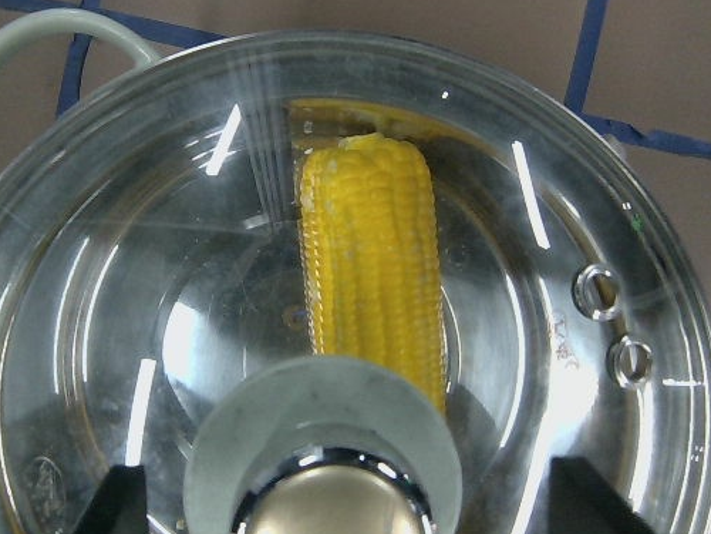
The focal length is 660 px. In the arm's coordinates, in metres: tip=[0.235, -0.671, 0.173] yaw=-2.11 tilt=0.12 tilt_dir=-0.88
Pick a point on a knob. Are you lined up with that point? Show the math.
Knob: at (329, 462)
Spot straight below the gripper: (343, 473)
Gap right in the image ≈ -0.006 m
Gap up in the image ≈ 0.012 m
Image right, in the arm's axes = (cos(yaw), sin(yaw)) = (cos(-2.11), sin(-2.11)) = (-0.513, -0.858)
Image up, in the arm's axes = (-sin(yaw), cos(yaw)) = (0.858, -0.513)
Move = gap right × image right + gap up × image up = -0.006 × (-0.513, -0.858) + 0.012 × (0.858, -0.513) = (0.013, -0.001) m
New position = tip + move = (0.235, -0.671) + (0.013, -0.001) = (0.248, -0.672) m
Distance to move = √(0.013² + (-0.001)²) = 0.013 m
Lined up (within 0.02 m)? 0.013 < 0.02, so yes
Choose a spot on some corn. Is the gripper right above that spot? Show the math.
Corn: at (370, 264)
Spot straight below the gripper: (343, 473)
Gap right in the image ≈ 0.018 m
Gap up in the image ≈ 0.047 m
Image right, in the arm's axes = (cos(yaw), sin(yaw)) = (cos(-2.11), sin(-2.11)) = (-0.513, -0.858)
Image up, in the arm's axes = (-sin(yaw), cos(yaw)) = (0.858, -0.513)
Move = gap right × image right + gap up × image up = 0.018 × (-0.513, -0.858) + 0.047 × (0.858, -0.513) = (0.031, -0.040) m
New position = tip + move = (0.235, -0.671) + (0.031, -0.040) = (0.266, -0.711) m
Distance to move = √(0.031² + (-0.040)²) = 0.051 m
Lined up (within 0.02 m)? 0.051 ≥ 0.02, so no
